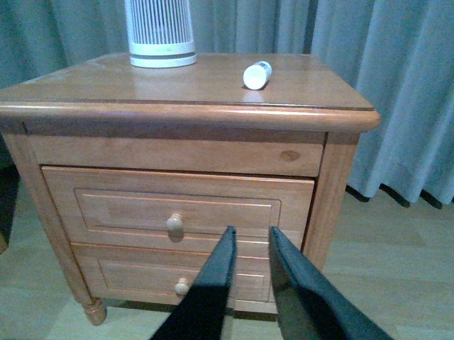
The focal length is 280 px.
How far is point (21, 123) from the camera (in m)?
0.353
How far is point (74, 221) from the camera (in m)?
0.440
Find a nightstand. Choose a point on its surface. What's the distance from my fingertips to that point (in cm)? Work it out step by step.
Where the fingertips would meet: at (249, 236), depth ≈ 10.0 cm
Nightstand: at (178, 151), depth ≈ 35.7 cm
Ahead = object depth - fingertip depth = 35.7 - 10.0 = 25.7 cm
Right of the fingertips ≈ -6.9 cm
Down from the fingertips ≈ -5.0 cm
Distance = sqrt(ahead^2 + right^2 + down^2) = sqrt(25.7^2 + (-6.9)^2 + (-5.0)^2) = 27.1 cm
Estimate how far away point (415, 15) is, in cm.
70.5
